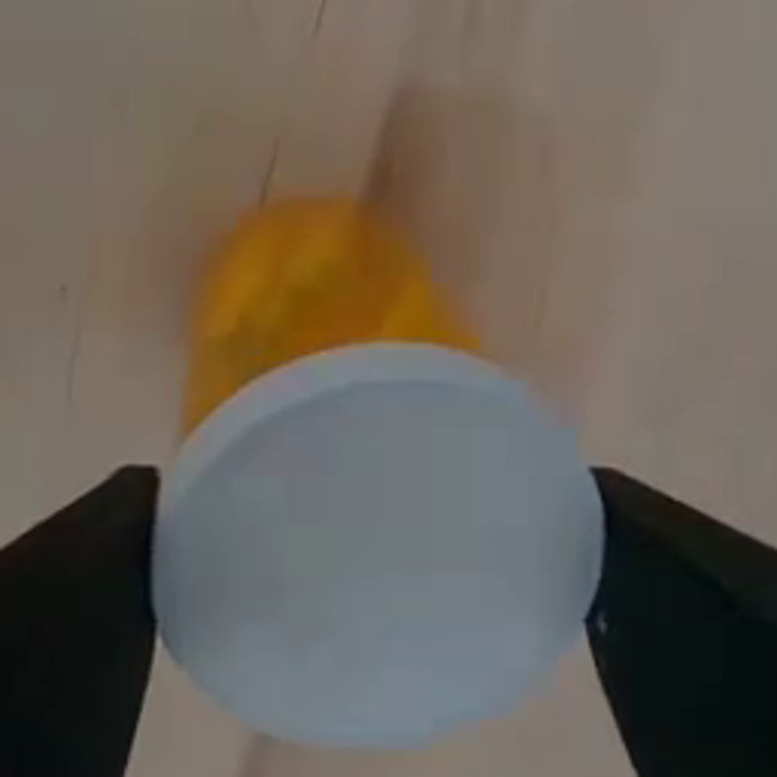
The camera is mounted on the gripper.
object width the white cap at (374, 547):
4.2 centimeters
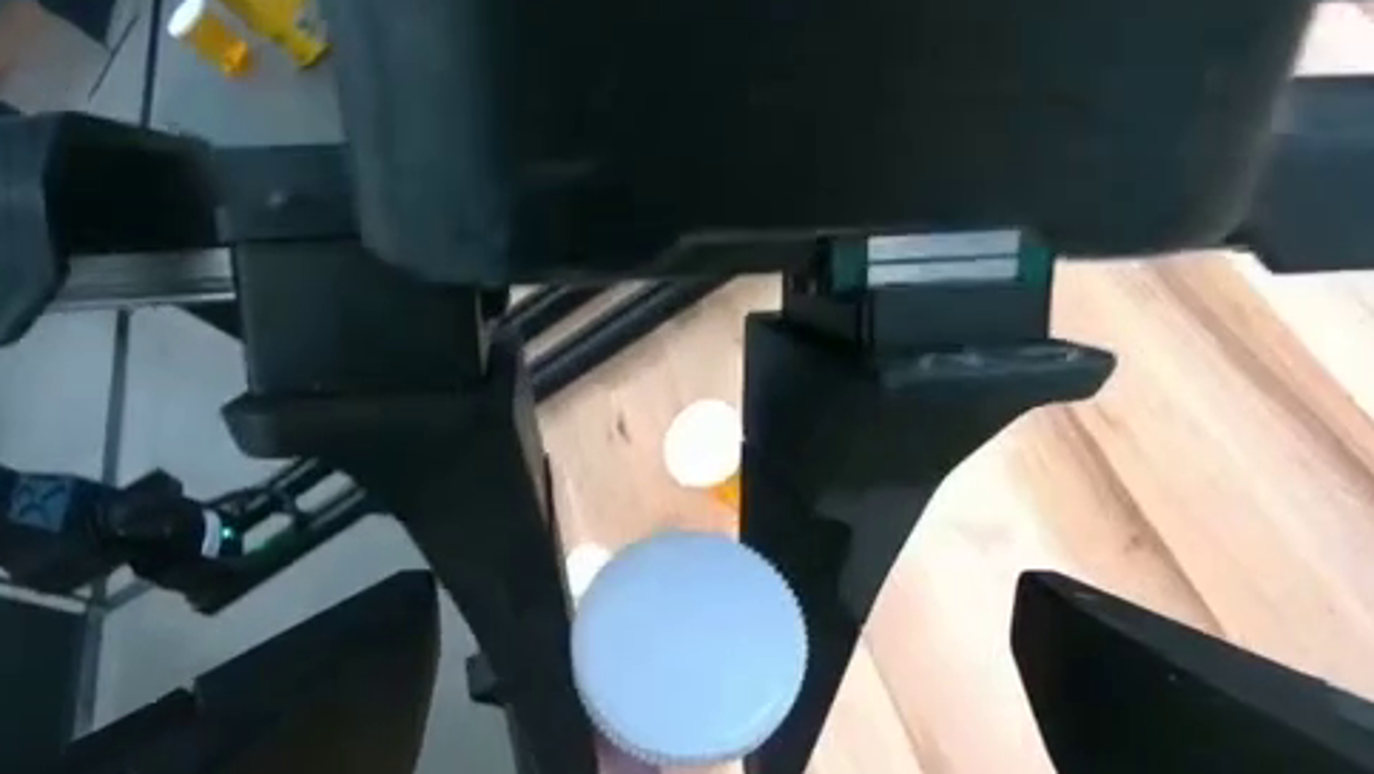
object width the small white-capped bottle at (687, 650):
2.8 centimeters
